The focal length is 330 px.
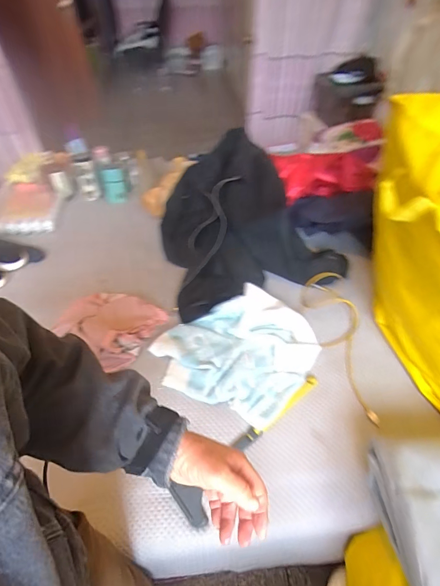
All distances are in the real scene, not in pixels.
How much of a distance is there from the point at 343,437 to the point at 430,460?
0.642 ft

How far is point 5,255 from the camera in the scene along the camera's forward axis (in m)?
1.302

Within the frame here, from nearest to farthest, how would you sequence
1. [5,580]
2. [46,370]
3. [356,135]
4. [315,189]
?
[5,580] → [46,370] → [315,189] → [356,135]

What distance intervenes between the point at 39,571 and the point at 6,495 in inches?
2.03

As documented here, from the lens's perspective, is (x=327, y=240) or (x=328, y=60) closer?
(x=327, y=240)

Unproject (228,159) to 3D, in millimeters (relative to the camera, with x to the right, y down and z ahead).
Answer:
(32, -528, 1351)

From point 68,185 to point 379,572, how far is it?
1756 millimetres

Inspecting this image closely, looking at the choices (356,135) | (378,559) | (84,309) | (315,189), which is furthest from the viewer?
(356,135)

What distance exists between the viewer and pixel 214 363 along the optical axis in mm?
856

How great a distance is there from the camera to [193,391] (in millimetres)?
821

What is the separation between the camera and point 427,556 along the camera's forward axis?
42.5 centimetres

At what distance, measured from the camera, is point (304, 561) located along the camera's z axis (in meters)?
0.710

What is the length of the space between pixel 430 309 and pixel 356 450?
1.140 feet

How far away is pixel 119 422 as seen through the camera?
12.64 inches

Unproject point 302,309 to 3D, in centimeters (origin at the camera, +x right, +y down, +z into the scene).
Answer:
(25.6, 5.3, 101.4)

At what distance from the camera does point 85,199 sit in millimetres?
1605

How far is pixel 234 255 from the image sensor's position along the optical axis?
1.101m

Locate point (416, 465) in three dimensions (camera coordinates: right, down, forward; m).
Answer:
(0.340, 0.299, 0.541)

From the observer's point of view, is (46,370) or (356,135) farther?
(356,135)

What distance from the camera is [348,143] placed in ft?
5.249

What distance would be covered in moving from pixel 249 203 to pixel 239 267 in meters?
0.236

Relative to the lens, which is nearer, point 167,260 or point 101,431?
point 101,431

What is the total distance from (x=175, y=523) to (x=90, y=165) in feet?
4.628
